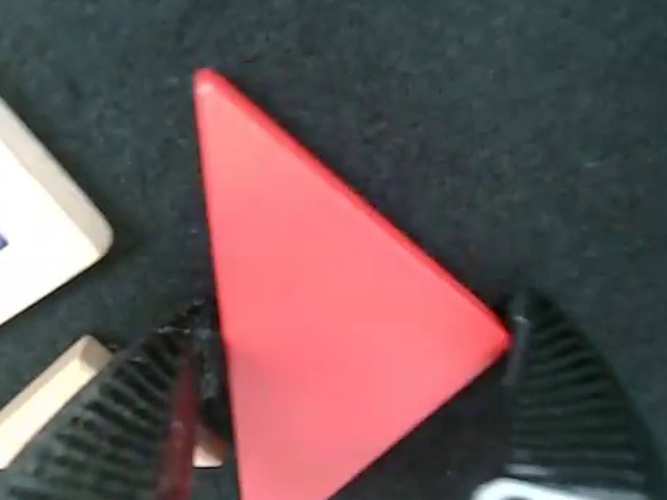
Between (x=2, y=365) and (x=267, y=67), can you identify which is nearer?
(x=267, y=67)

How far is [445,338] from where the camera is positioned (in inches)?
4.28

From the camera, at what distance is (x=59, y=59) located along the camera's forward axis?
91 mm

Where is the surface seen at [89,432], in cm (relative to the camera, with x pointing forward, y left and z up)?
(8.9, 3.4, -2.5)

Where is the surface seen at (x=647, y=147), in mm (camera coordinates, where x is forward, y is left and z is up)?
(105, -49, 16)

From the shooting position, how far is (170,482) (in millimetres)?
88

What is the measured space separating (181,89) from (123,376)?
0.04 metres

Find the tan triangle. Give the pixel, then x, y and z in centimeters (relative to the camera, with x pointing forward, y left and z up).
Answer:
(26, 418), at (11.4, 5.5, -3.0)

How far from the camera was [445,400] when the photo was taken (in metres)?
0.12

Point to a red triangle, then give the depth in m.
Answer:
(319, 306), 0.105 m

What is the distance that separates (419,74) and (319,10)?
0.69 inches

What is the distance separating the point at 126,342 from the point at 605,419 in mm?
77

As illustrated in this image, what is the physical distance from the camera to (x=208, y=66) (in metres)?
0.09

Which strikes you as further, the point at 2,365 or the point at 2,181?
the point at 2,365

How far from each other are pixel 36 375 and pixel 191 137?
0.180ft

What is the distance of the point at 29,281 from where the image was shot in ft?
0.34

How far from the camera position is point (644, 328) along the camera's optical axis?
121 millimetres

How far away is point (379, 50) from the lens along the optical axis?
0.308ft
